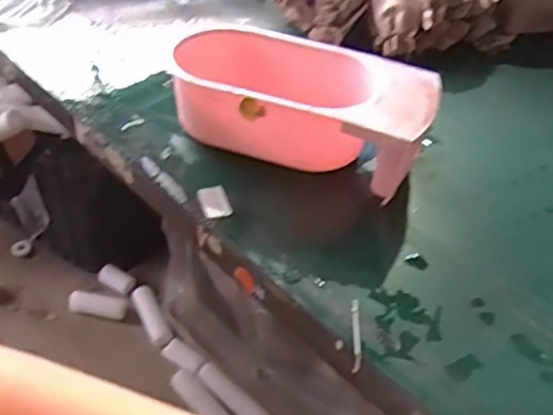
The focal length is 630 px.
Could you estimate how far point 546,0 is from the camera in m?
0.932

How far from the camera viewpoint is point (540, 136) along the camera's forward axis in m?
0.800

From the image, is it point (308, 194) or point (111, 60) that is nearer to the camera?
point (308, 194)

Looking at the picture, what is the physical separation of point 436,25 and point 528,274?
40.6 centimetres

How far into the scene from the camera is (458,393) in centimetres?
50.9

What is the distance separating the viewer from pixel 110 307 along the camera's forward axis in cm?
142.0

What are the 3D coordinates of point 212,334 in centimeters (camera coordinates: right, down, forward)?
(-13.7, 27.1, 135.3)

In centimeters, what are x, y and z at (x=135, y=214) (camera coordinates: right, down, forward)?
(-31.2, 1.6, 139.2)

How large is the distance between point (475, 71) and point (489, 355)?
48.1cm

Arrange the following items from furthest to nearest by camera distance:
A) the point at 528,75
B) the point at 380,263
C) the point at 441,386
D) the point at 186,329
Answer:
the point at 186,329 > the point at 528,75 > the point at 380,263 > the point at 441,386

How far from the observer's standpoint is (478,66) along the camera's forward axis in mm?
895

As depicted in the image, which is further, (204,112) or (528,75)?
(528,75)

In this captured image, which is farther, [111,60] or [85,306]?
[85,306]

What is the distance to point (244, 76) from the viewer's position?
0.734 meters

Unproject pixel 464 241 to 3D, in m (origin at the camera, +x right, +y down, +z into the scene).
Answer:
(0.193, 0.035, 0.649)

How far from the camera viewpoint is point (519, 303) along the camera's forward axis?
58.4cm

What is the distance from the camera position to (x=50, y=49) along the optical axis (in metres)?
0.912

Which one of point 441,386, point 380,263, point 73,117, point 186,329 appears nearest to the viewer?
point 441,386

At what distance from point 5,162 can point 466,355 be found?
95.3 cm

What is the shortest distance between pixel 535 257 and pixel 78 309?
1072mm

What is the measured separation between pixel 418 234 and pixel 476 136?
0.686 ft

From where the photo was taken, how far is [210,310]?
52.35 inches

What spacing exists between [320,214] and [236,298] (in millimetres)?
592
